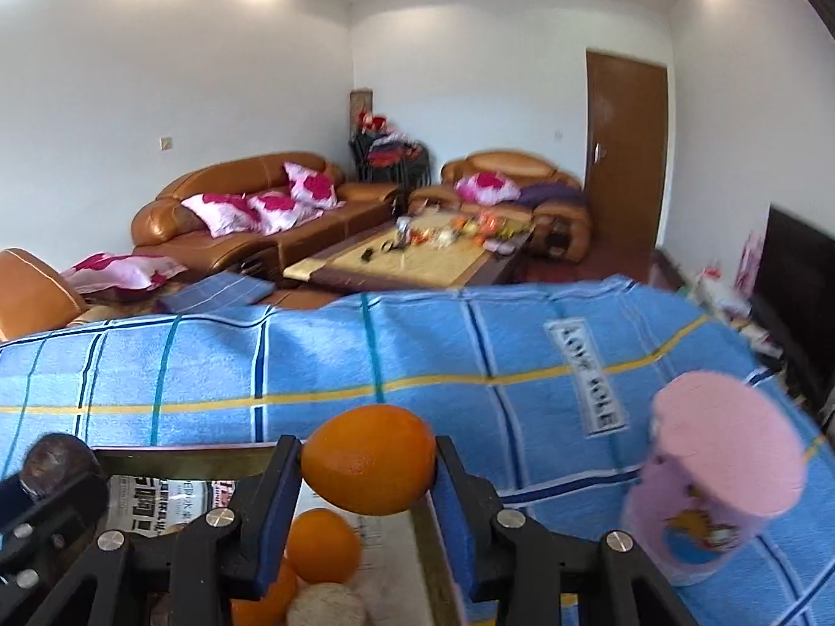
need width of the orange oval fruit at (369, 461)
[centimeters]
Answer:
3.8 cm.
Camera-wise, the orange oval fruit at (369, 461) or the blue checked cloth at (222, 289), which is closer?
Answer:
The orange oval fruit.
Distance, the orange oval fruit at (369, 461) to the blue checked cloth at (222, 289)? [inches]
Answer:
53.7 in.
